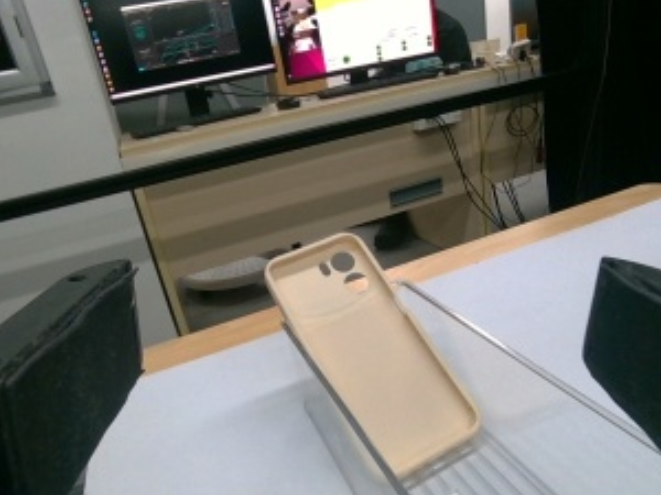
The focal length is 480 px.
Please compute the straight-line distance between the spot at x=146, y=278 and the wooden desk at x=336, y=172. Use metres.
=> around 0.69 m
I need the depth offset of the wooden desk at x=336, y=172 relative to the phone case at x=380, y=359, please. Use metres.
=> around 1.26 m
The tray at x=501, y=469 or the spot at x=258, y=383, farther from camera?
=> the spot at x=258, y=383
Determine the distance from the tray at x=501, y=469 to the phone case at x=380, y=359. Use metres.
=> around 0.10 m
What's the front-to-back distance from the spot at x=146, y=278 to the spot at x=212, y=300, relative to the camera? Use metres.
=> around 0.60 m
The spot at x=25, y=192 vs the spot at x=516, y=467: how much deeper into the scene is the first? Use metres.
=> around 0.95 m
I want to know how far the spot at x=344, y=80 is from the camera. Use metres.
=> around 1.95 m
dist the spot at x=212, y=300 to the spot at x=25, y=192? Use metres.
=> around 0.93 m
